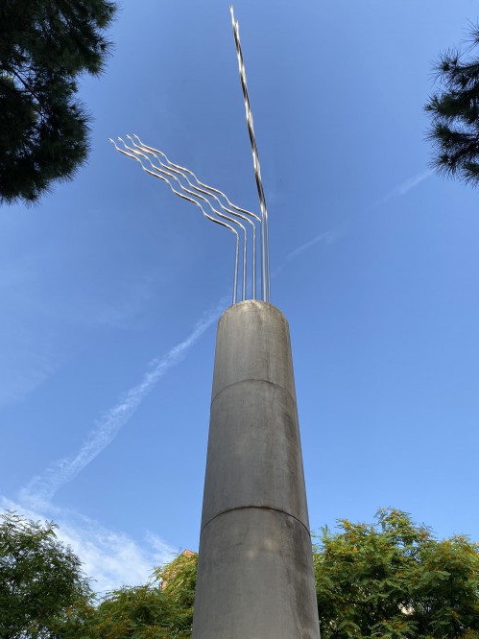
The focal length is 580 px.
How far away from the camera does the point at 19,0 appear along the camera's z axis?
6014 millimetres

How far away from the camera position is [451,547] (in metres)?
10.2

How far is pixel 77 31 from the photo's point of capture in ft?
22.9

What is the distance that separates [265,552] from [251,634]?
0.46m

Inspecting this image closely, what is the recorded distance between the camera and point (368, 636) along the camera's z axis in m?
9.07

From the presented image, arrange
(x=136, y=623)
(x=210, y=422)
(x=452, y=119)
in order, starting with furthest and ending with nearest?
1. (x=136, y=623)
2. (x=452, y=119)
3. (x=210, y=422)

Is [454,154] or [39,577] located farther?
[39,577]

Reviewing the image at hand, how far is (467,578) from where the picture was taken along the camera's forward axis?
9.53 m

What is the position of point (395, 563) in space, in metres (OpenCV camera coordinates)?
(2.80, 4.40, 10.37)

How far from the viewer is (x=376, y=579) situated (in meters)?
9.86

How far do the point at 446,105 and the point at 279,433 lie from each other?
4.62 m

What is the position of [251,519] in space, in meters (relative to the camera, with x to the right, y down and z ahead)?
(0.07, 1.20, 3.43)

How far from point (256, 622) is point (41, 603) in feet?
23.0

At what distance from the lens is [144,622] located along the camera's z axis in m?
8.67

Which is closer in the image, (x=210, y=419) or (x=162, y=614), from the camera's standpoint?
(x=210, y=419)

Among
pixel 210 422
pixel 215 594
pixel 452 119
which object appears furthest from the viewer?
pixel 452 119

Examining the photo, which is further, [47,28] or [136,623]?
[136,623]

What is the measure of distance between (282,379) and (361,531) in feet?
25.7

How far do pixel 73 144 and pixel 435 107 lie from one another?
4.41 metres

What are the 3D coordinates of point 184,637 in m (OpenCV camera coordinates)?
(-0.79, 4.61, 8.28)

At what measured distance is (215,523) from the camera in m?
3.53

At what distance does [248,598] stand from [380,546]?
26.9 feet

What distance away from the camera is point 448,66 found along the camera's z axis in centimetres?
641
